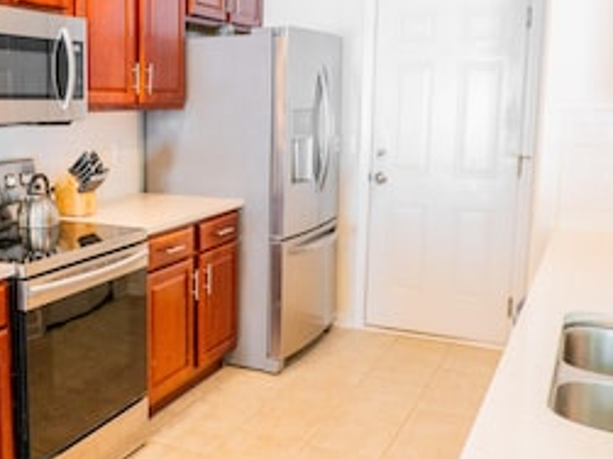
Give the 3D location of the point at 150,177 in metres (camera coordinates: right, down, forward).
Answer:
(-0.85, -0.28, 3.95)

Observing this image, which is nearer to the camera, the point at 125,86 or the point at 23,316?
the point at 23,316

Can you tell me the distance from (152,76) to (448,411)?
2.03m

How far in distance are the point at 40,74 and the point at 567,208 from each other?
6.71 ft

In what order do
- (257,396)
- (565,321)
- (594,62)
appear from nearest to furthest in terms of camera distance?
1. (565,321)
2. (594,62)
3. (257,396)

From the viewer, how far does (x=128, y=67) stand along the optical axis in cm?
327

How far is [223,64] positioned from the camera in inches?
145

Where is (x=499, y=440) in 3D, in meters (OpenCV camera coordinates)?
(0.28, 0.32, 1.25)

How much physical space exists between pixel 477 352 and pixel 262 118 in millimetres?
1806

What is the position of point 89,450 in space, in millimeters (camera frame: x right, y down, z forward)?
(-782, 794, 2611)

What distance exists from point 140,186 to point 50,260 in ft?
5.45

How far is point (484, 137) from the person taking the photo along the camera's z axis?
435 cm

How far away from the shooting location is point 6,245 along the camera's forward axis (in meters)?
2.53

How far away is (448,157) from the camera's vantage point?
4413 mm

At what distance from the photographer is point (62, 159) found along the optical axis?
3.31 meters

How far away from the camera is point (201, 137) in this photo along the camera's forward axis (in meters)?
3.80

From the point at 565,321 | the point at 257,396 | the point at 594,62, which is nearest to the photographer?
the point at 565,321

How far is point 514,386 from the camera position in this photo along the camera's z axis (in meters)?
1.48

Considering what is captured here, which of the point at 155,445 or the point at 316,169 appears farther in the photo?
the point at 316,169

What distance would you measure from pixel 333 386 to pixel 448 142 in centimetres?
153

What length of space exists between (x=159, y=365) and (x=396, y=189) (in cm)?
193

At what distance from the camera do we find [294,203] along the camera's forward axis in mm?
3835
